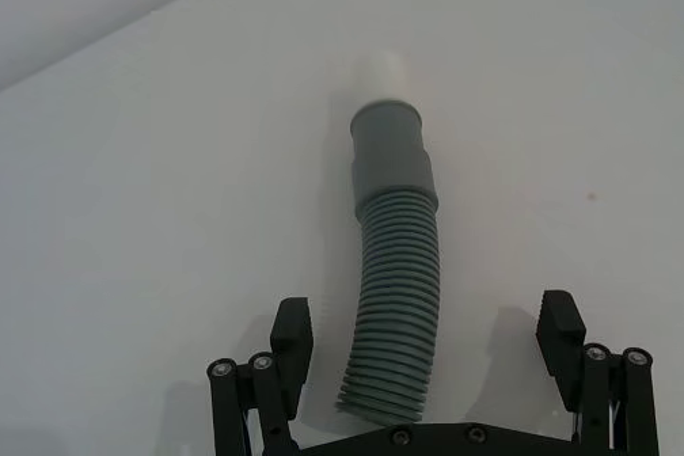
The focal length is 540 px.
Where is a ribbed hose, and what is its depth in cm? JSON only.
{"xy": [388, 368], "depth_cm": 15.1}
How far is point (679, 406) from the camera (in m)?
0.167
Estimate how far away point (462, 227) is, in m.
0.199
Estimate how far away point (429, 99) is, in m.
0.232
